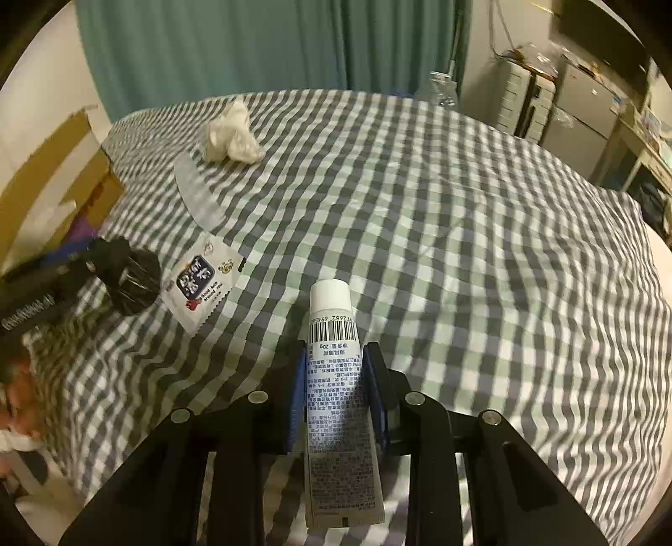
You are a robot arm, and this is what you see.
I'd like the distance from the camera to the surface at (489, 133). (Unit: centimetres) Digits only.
21.9
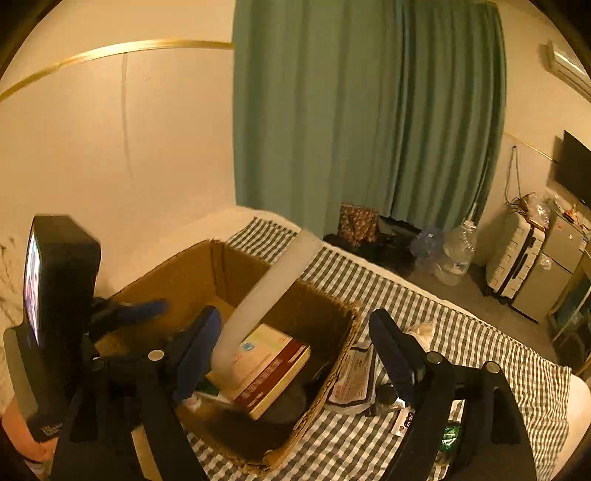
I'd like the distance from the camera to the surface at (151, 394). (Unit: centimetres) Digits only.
5.3
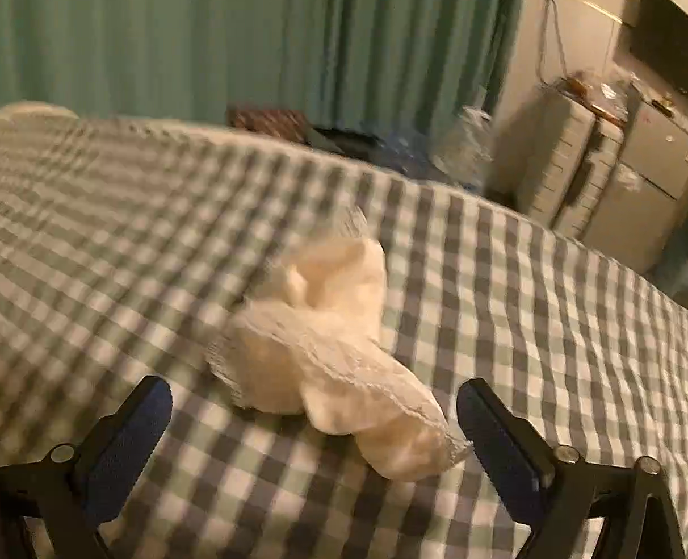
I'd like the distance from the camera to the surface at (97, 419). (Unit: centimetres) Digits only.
9.7
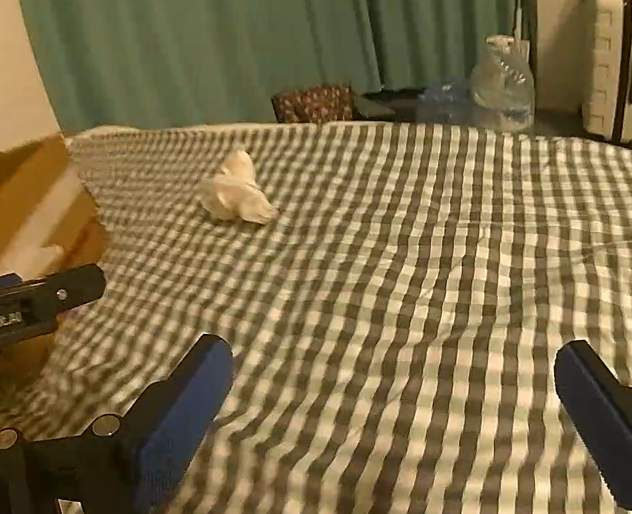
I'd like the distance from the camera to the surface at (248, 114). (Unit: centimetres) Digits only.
141.3
